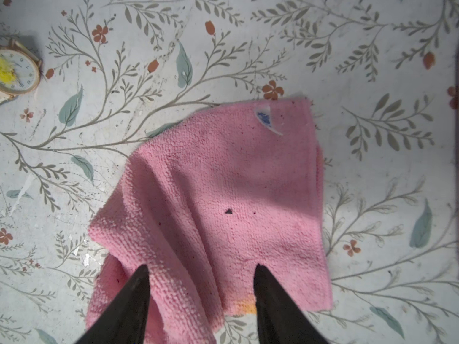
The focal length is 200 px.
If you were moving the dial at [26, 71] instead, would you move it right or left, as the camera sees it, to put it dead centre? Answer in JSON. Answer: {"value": "right"}
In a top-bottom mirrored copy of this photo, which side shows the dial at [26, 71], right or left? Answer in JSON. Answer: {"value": "left"}
